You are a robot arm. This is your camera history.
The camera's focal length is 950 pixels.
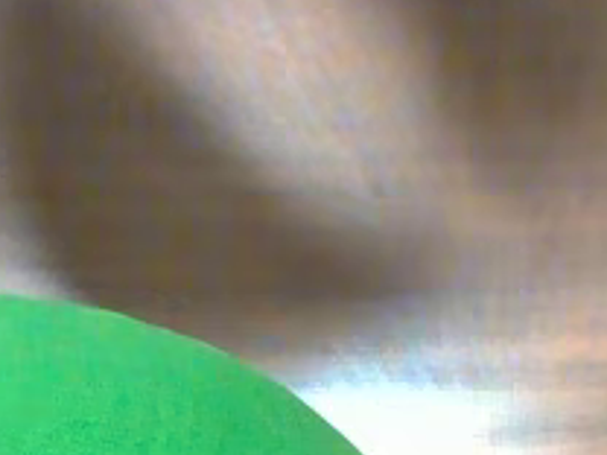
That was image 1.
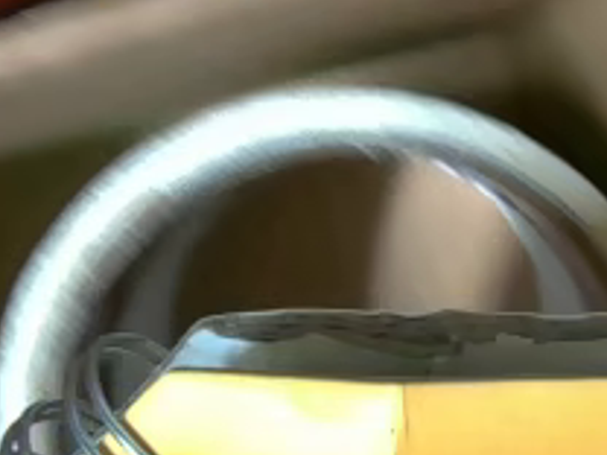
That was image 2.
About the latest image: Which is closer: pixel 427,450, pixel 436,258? pixel 427,450
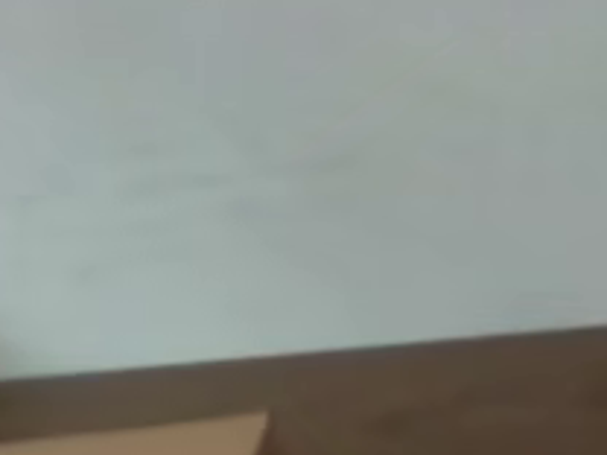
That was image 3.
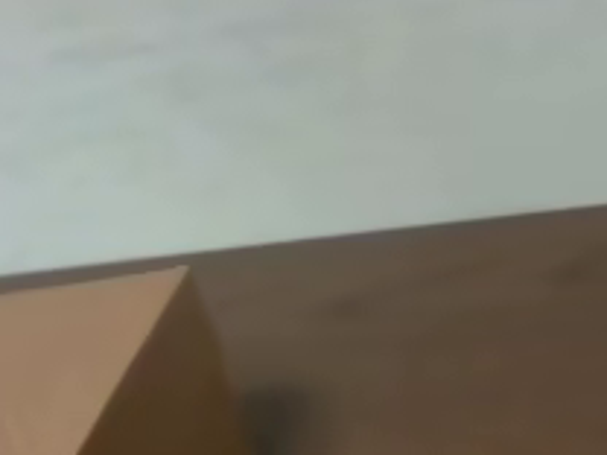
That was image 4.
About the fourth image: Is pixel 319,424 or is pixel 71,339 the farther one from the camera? pixel 319,424
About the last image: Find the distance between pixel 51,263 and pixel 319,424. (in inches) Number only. 13.0
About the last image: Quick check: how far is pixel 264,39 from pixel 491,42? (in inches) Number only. 5.5
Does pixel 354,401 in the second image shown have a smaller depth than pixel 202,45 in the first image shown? Yes.
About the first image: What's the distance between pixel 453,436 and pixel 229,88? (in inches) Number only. 2.6
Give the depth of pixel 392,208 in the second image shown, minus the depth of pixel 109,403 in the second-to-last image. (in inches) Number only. -20.4
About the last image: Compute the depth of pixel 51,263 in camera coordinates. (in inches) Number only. 28.0
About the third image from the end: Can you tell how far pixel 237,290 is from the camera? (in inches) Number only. 7.5
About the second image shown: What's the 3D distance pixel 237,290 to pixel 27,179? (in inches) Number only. 1.7
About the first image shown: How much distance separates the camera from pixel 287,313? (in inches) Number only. 6.0
